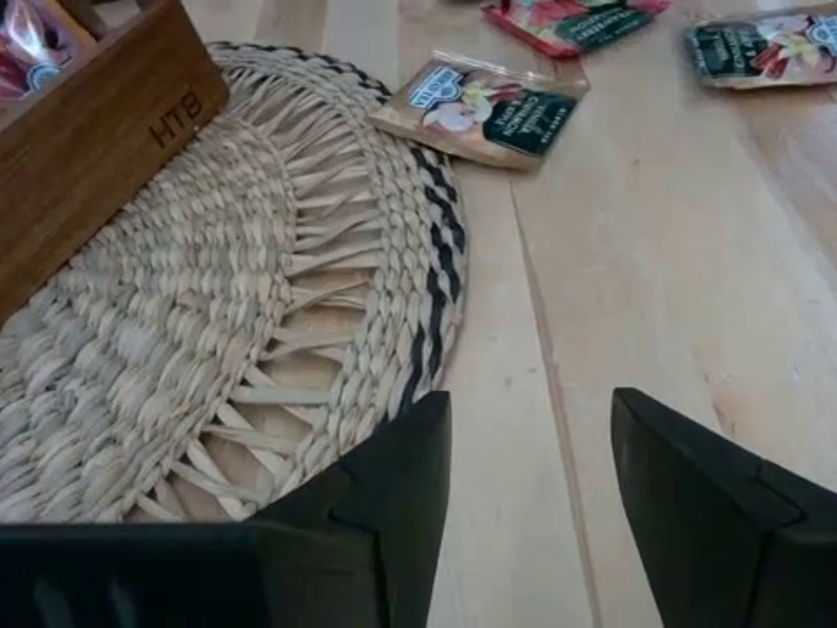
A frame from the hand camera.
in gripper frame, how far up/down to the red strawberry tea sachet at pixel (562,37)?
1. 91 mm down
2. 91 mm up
2. 91 mm up

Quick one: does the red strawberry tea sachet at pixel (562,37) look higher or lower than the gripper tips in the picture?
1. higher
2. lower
1. higher

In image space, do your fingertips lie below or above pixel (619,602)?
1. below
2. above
2. above

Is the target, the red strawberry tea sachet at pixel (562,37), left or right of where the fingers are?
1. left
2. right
2. right

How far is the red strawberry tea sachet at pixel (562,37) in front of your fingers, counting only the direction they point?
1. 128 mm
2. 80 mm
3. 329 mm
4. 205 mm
4. 205 mm

